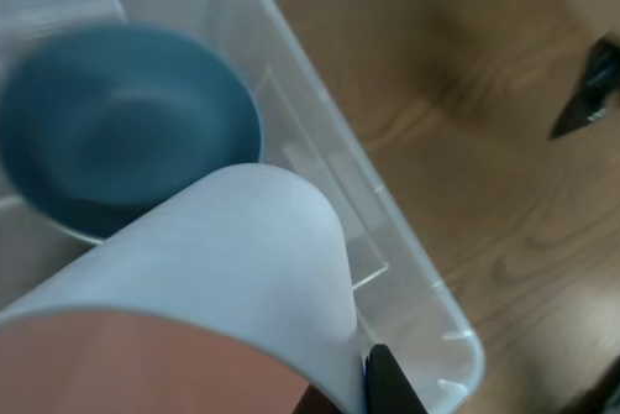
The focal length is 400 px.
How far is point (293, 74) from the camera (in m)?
0.302
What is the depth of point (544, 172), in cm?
56.5
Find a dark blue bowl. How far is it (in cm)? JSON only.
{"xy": [127, 110], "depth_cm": 33.6}
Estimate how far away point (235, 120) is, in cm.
32.7
